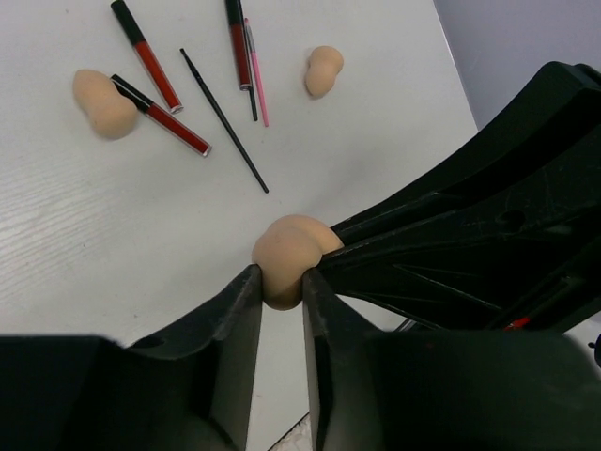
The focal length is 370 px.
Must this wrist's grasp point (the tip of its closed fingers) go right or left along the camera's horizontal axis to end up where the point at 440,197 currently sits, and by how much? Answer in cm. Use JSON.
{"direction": "right", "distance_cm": 6.0}

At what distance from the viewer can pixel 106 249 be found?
311 mm

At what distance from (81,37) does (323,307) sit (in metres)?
0.342

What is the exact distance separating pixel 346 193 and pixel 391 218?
1.015 feet

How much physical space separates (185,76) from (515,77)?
1.707ft

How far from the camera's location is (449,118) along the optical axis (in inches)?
22.31

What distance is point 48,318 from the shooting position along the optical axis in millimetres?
287

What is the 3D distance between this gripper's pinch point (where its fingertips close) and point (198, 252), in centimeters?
22.1

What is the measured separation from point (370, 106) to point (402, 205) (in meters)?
0.375

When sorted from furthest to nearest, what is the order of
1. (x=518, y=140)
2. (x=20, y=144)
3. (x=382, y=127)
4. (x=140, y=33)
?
(x=382, y=127)
(x=140, y=33)
(x=20, y=144)
(x=518, y=140)

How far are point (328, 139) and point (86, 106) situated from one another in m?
0.255

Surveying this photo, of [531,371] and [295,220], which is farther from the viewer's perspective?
[295,220]

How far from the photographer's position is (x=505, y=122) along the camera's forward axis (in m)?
0.134

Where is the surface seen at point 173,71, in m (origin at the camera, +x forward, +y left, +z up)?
(0.349, 0.118, 0.153)

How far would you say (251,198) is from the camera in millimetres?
384

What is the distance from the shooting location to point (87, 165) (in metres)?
0.307

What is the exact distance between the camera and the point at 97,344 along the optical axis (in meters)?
0.033

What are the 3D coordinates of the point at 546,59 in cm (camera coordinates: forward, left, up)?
(54.1, -37.2, 25.6)

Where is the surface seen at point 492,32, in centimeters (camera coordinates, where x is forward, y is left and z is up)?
(57.5, -31.1, 31.6)

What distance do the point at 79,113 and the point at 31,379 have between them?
0.338 meters

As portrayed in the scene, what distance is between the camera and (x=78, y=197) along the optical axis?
0.992 ft

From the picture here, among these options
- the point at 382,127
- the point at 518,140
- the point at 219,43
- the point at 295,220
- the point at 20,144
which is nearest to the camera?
the point at 518,140

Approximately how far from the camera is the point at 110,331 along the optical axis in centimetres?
30.9

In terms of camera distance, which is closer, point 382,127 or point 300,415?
point 300,415

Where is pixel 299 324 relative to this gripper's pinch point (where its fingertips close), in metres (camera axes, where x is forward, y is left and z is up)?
(0.256, -0.008, -0.086)

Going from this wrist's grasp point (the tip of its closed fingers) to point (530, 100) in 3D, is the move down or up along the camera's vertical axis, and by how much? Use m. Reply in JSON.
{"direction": "up", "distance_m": 0.063}

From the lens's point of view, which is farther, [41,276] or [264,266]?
[41,276]
